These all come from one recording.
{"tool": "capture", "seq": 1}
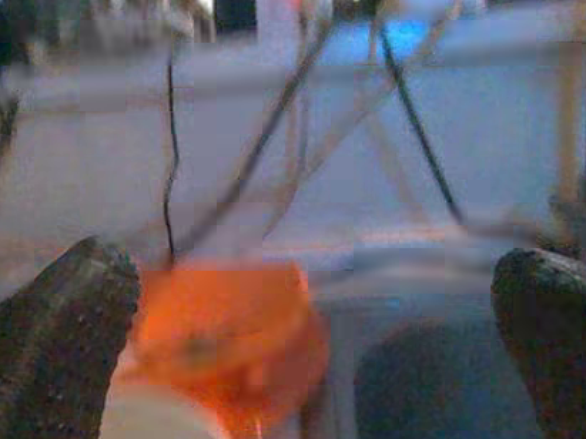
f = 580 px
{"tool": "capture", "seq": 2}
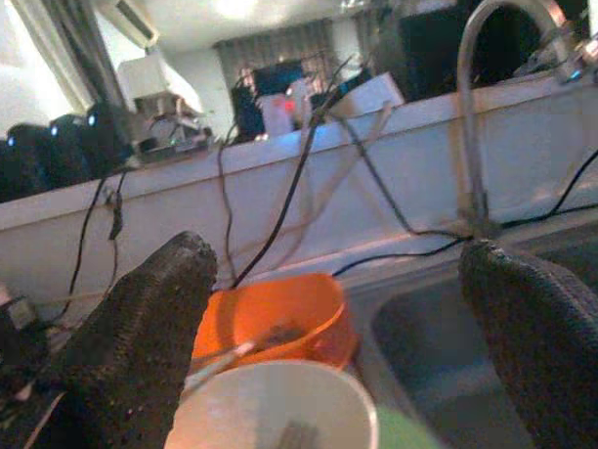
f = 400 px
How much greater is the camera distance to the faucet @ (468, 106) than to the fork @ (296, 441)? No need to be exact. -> 27 cm
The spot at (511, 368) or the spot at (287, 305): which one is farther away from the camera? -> the spot at (287, 305)
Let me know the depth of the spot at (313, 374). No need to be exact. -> 28 cm
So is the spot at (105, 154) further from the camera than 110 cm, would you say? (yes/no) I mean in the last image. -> no
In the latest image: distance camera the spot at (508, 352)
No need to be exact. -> 8 cm
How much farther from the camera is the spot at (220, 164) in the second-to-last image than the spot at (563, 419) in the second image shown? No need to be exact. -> 46 cm
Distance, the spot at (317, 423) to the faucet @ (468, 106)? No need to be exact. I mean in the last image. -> 46 cm
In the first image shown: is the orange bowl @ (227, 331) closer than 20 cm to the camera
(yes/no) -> no
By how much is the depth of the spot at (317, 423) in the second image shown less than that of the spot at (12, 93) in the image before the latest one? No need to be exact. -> 25 cm
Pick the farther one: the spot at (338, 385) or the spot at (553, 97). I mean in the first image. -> the spot at (553, 97)
